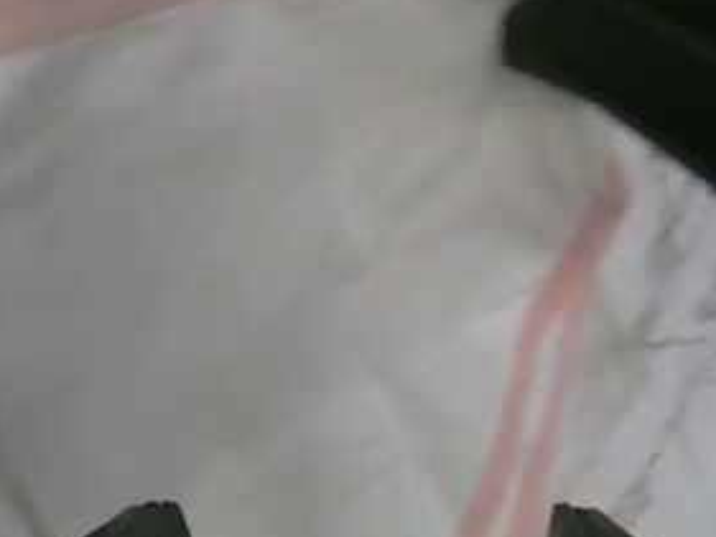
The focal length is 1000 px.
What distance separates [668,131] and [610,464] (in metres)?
0.148

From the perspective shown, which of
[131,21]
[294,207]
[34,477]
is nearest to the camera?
[34,477]

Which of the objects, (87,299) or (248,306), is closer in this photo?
(87,299)

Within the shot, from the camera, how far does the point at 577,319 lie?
0.307 m

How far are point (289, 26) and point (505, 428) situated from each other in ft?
0.410

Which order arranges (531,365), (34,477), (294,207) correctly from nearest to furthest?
(34,477)
(294,207)
(531,365)

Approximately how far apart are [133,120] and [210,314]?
0.045 m

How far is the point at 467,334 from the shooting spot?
0.910 ft

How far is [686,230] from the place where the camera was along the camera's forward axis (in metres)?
0.346

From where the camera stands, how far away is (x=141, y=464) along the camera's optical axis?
0.216 metres

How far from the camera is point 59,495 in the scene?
0.204 meters

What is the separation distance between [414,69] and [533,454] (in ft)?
0.384

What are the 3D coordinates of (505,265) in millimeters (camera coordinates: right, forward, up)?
(42, 282, 0)

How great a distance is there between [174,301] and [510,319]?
106 millimetres

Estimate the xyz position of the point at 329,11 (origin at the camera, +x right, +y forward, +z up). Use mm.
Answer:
(-6, 247, 60)

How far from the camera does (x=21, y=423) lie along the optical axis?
7.89 inches

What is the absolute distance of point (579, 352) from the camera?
30.8cm

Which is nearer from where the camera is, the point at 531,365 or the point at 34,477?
the point at 34,477

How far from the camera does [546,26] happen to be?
0.723 ft

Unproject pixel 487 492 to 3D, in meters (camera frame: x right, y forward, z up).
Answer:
(0.037, 0.280, -0.064)

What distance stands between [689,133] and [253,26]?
0.337ft

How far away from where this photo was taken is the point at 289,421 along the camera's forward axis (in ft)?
0.786

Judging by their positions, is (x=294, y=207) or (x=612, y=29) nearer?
(x=612, y=29)
